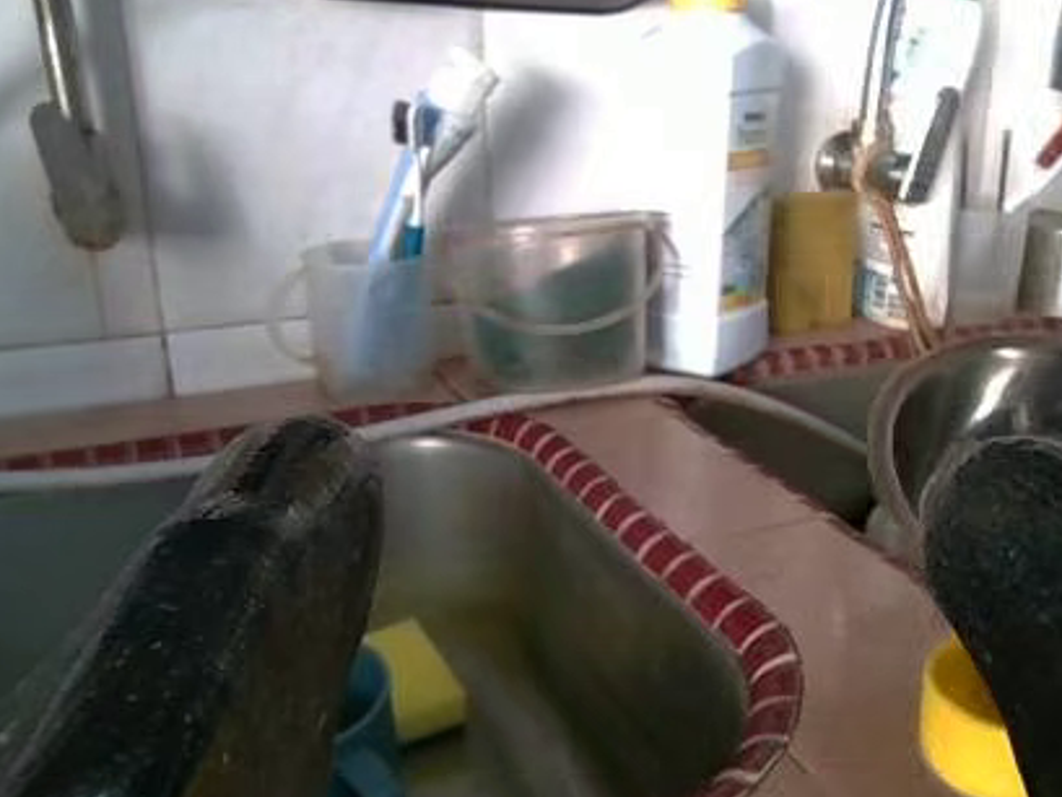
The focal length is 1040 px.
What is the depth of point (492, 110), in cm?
61.6
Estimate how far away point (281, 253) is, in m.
0.59
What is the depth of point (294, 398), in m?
0.58
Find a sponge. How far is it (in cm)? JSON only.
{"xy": [429, 699], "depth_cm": 53.4}
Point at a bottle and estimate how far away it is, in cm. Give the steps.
Location: (712, 73)
Edge pixels: (637, 164), (772, 173)
Span in the image = sqrt((772 - 637)^2 + (173 - 164)^2) = 135 px
Real span ≈ 7.9 cm
Depth = focal length * real span / span in the image = 1040 * 7.9 / 135 = 60.9 cm
